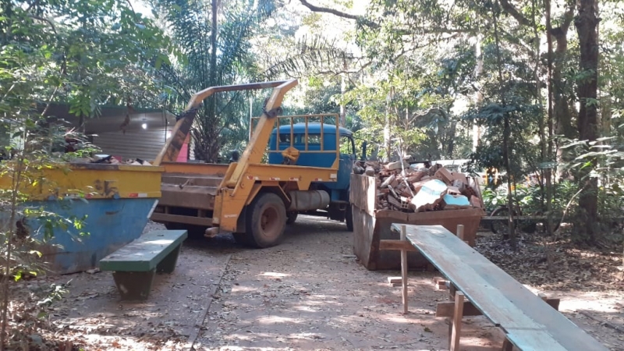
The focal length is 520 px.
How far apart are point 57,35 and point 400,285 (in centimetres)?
459

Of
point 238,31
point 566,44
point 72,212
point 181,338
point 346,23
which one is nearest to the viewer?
point 181,338

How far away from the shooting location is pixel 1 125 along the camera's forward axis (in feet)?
11.1

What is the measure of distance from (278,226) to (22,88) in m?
6.68

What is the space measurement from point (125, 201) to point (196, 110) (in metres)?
3.82

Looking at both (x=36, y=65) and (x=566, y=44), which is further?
(x=566, y=44)

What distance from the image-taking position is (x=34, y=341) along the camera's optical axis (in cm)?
364

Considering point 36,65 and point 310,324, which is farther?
point 310,324

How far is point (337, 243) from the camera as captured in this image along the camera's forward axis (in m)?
10.5

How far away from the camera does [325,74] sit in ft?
55.8

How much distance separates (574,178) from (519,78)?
6.58ft

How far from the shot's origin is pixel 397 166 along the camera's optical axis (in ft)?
29.7

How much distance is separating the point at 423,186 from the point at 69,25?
5.09m

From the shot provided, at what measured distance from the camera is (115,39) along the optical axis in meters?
4.88

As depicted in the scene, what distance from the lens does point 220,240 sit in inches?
409

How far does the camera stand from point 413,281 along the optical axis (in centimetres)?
726

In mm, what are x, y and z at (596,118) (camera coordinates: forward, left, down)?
(9391, -5093, -1027)

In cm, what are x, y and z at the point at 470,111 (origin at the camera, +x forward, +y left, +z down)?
(910, -276, -112)

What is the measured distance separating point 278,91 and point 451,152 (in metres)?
25.7

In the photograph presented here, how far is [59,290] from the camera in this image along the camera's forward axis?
369cm

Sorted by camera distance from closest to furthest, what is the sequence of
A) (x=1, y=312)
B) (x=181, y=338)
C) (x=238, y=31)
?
(x=1, y=312), (x=181, y=338), (x=238, y=31)

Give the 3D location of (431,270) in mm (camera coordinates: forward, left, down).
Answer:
(7949, -1816, 1437)

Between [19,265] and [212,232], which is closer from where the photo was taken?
[19,265]
